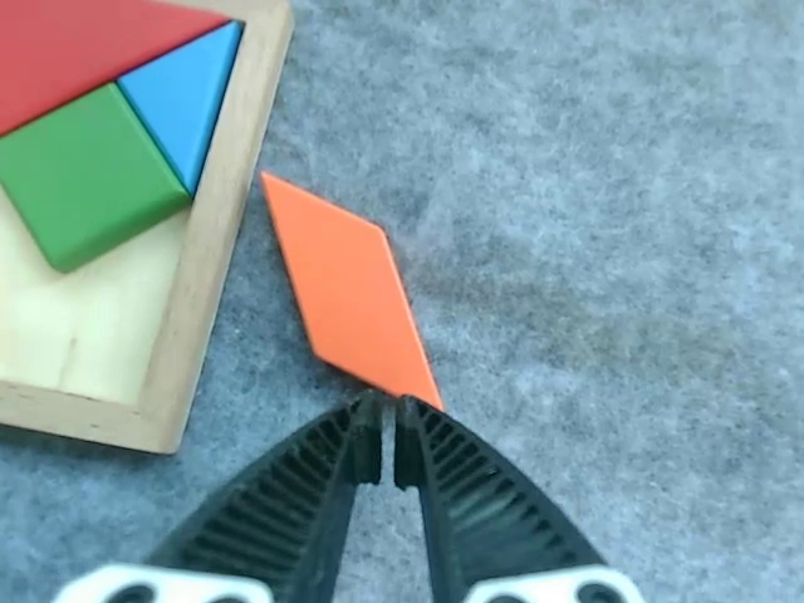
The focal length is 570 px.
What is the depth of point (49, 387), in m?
0.133
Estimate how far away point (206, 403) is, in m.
0.138
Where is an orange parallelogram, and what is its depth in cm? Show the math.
Pixel: (339, 260)
Opposite edges: (301, 308), (398, 275)
Size in pixels = sqrt((398 - 301)^2 + (308 - 275)^2) = 102 px
Actual size ≈ 2.5 cm
Depth = focal length * actual size / size in pixels = 570 * 2.5 / 102 = 14.0 cm
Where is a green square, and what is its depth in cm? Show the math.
Pixel: (88, 181)
Opposite edges: (20, 214), (149, 139)
Size in pixels = sqrt((149 - 20)^2 + (214 - 139)^2) = 149 px
Actual size ≈ 3.5 cm
Depth = focal length * actual size / size in pixels = 570 * 3.5 / 149 = 13.4 cm
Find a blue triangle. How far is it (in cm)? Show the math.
Pixel: (173, 93)
Opposite edges: (120, 80), (218, 109)
Size in pixels = sqrt((218 - 120)^2 + (109 - 80)^2) = 102 px
Actual size ≈ 2.5 cm
Depth = focal length * actual size / size in pixels = 570 * 2.5 / 102 = 14.0 cm
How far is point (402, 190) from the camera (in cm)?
15.2
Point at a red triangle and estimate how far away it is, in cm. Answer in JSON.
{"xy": [63, 47], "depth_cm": 14.3}
